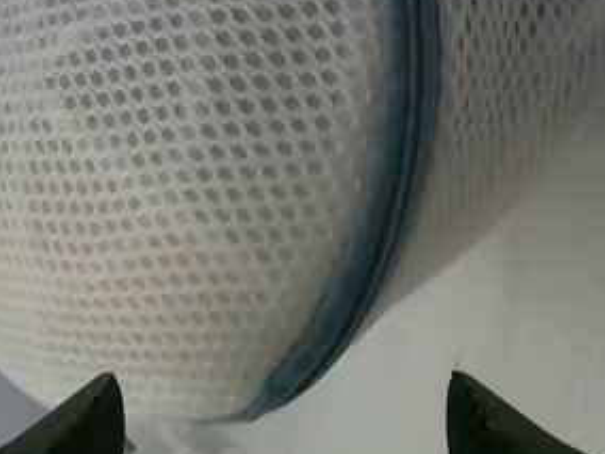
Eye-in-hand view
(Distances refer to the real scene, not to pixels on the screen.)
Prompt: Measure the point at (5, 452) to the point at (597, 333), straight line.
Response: 18.9 centimetres

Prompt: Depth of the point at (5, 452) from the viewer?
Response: 10.4 centimetres

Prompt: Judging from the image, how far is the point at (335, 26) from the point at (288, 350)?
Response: 6.0 centimetres

